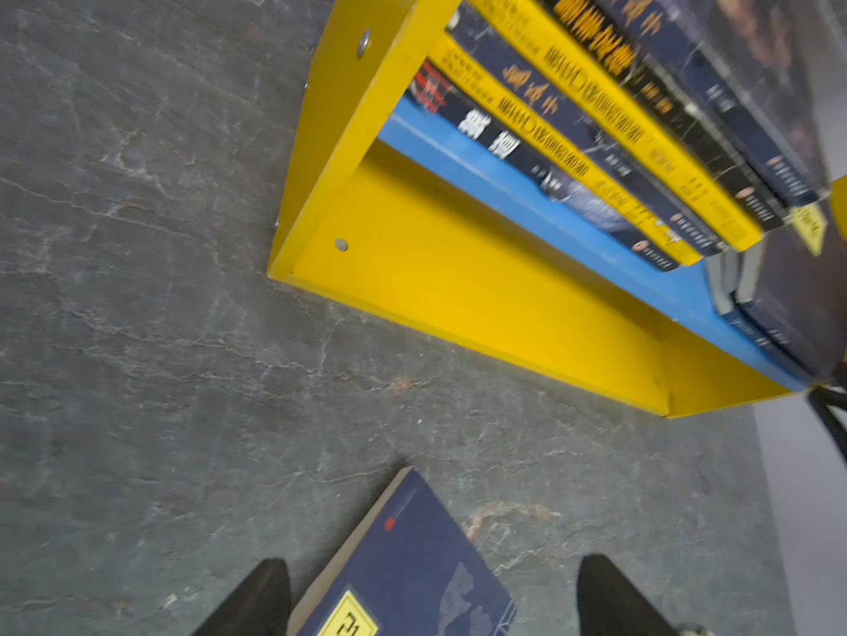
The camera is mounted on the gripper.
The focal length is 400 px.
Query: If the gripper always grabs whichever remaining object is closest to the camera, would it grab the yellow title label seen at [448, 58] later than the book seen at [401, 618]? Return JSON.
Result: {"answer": "no"}
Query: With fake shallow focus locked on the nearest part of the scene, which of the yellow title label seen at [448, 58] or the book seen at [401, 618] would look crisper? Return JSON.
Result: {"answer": "the yellow title label"}
